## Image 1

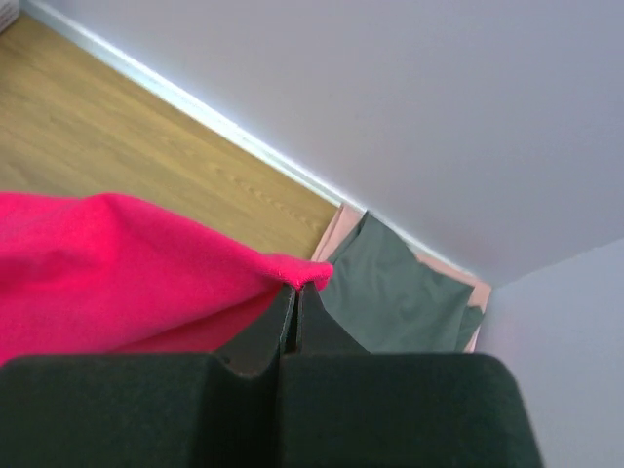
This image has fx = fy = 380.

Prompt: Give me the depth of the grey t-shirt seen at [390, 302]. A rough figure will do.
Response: 57 centimetres

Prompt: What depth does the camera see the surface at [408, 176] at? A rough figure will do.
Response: 59 centimetres

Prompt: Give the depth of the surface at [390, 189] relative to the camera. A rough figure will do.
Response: 64 centimetres

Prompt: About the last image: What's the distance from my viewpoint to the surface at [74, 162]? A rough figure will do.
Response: 57 centimetres

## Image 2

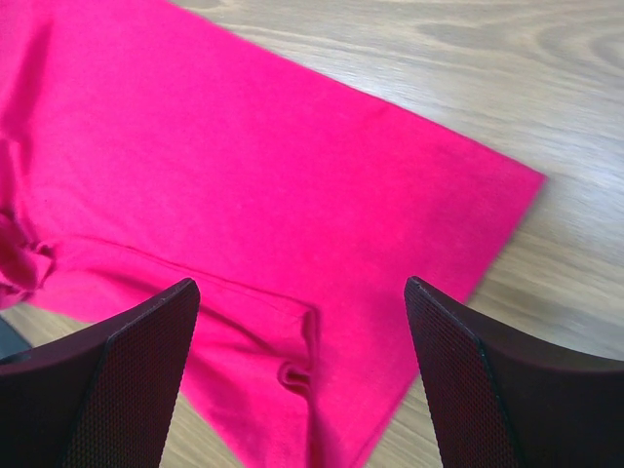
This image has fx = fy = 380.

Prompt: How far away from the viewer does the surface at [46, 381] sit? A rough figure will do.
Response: 7 centimetres

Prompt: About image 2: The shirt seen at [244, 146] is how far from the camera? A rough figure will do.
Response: 26 centimetres

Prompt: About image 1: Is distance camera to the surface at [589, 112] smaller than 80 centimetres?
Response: yes

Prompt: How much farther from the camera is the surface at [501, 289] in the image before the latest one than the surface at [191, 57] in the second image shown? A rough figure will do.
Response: 41 centimetres

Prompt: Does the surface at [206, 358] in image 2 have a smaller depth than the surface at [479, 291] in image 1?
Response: yes

